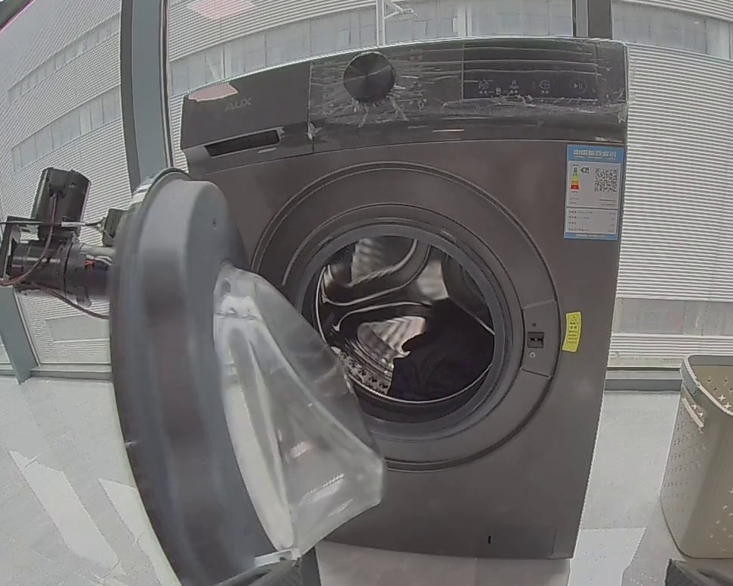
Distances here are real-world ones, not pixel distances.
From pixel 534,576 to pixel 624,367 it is 834 mm.
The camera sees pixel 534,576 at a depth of 550 mm.
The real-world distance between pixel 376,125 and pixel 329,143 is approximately 64 mm.
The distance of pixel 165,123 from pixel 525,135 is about 1470 mm.
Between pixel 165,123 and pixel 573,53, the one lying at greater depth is pixel 165,123.
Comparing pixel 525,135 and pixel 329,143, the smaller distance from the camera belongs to pixel 525,135.
